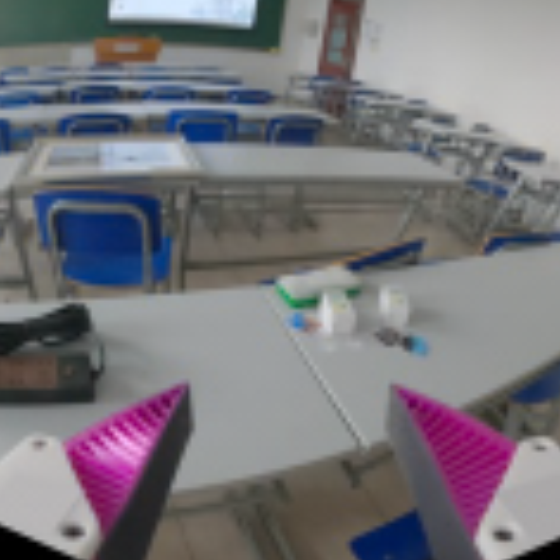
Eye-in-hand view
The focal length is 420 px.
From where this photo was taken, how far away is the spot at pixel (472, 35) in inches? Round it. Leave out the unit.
147

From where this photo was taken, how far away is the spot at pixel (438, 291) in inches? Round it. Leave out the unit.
35

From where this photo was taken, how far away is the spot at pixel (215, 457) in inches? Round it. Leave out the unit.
19

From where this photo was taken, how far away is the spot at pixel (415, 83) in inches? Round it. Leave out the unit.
187

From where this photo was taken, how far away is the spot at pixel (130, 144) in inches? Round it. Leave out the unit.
56

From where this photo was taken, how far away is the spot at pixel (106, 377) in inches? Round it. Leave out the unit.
22

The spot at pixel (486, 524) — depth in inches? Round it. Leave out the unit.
3

